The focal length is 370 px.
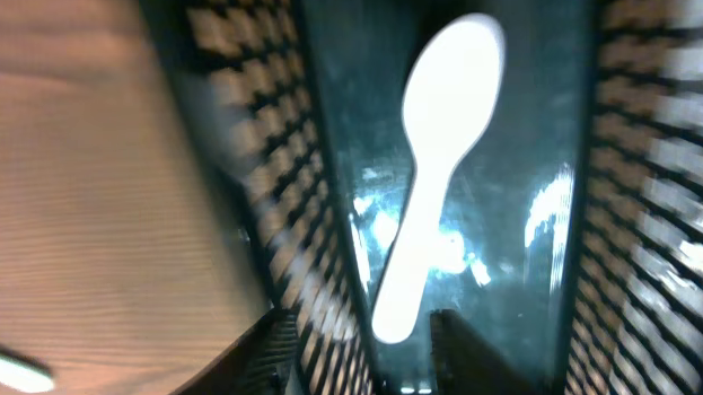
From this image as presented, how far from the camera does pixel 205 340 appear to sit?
0.235 metres

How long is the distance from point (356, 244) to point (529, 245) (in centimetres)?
8.2

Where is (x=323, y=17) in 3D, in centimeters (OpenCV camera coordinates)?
(-1.0, -6.6, 13.4)

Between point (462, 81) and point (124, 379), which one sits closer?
point (462, 81)

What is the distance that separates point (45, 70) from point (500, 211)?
8.53 inches

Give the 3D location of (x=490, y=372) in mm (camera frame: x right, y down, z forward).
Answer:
(23, 29, 60)

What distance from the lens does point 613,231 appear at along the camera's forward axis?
0.416 feet

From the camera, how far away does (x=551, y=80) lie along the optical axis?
0.451 feet

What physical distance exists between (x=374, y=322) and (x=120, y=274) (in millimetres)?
153

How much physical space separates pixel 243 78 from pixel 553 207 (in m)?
0.138

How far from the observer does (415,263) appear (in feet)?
0.592

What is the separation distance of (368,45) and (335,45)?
0.040 feet

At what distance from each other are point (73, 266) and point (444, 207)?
0.716ft

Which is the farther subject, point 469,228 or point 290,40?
point 469,228

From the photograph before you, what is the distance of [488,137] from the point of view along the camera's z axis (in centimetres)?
15.0

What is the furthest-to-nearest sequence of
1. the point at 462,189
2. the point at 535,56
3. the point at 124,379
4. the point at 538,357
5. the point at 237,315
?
the point at 124,379
the point at 237,315
the point at 538,357
the point at 462,189
the point at 535,56

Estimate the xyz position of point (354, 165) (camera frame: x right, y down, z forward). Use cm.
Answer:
(0.1, -1.4, 16.0)

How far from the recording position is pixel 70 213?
0.203 meters

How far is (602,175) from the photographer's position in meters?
0.130

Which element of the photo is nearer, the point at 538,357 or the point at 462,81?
the point at 462,81

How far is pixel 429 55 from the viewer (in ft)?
0.450

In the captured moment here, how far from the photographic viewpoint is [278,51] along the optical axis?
109 mm

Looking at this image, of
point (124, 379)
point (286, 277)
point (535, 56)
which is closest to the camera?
point (286, 277)
